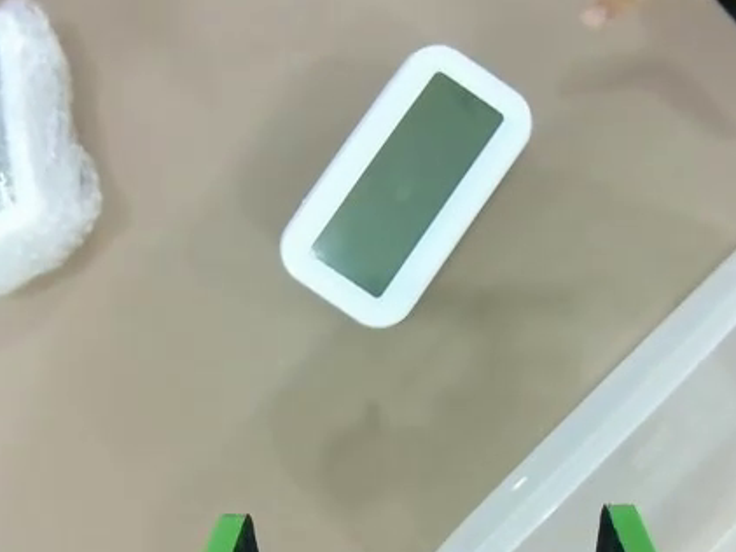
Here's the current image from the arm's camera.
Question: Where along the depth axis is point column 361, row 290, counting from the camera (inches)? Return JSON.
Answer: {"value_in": 11.8}

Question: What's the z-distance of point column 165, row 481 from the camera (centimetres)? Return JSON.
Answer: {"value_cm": 34.5}

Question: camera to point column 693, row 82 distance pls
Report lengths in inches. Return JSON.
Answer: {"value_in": 13.7}

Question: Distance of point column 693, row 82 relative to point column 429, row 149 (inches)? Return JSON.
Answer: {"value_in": 7.3}

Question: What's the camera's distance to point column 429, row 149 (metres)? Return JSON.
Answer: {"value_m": 0.301}

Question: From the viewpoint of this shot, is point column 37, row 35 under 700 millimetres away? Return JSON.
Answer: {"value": true}

